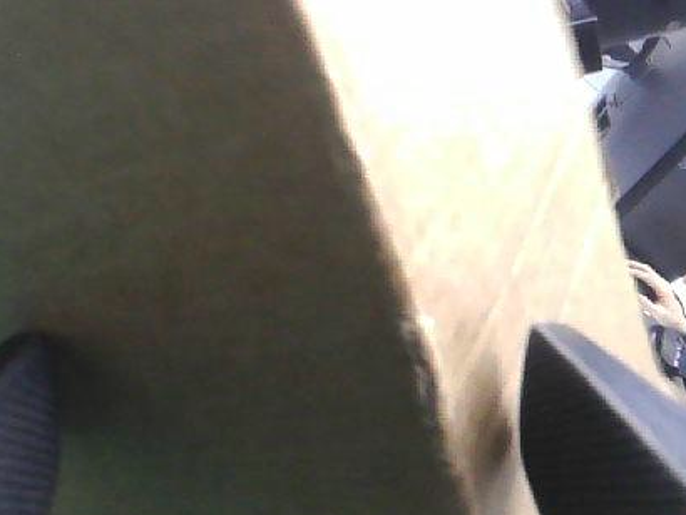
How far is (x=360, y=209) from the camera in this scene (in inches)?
3.93

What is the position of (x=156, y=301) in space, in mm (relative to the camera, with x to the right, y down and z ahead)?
(-25, 6, 111)

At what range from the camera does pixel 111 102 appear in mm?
100

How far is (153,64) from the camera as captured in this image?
3.80 inches

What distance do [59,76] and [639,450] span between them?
78mm

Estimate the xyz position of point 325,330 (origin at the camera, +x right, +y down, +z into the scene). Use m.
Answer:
(-0.002, 0.009, 0.107)

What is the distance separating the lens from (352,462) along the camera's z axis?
0.12 metres

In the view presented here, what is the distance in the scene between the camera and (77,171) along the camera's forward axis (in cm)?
10.5

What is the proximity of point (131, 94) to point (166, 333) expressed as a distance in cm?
3.4

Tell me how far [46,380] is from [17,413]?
11 millimetres

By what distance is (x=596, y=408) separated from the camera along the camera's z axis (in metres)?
0.10

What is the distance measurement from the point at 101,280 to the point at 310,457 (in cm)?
3.7

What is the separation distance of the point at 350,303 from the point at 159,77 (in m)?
0.04

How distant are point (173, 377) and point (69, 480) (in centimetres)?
2.8

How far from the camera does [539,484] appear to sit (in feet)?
0.39

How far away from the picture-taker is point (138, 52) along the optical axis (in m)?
0.10

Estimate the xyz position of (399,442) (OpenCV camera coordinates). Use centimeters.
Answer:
(0.7, 2.4, 11.2)

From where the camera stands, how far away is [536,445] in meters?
0.12
